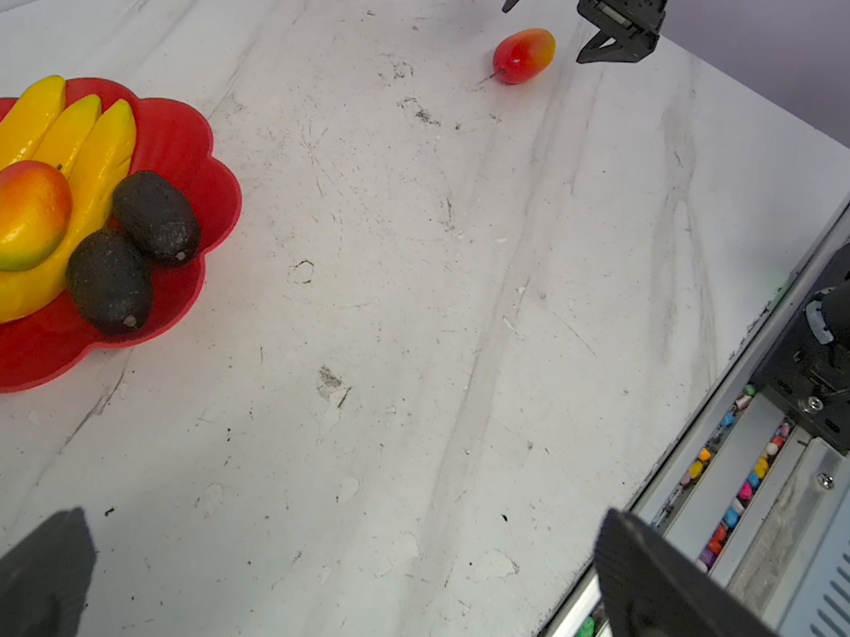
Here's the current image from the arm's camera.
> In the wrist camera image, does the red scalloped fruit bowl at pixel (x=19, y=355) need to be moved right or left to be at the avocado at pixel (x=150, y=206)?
Right
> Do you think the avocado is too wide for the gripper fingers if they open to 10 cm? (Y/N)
N
